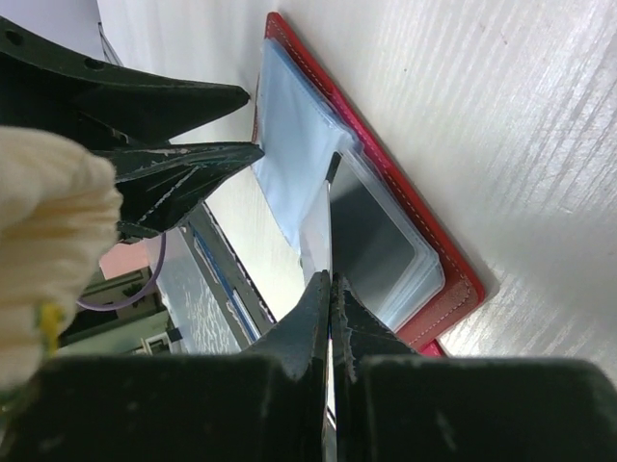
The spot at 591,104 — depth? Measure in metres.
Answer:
Roughly 0.089 metres.
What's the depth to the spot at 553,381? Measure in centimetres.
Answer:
Roughly 3.1 centimetres.
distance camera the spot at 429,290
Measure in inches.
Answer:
Roughly 5.6 inches.
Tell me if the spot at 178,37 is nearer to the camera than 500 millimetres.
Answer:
Yes.
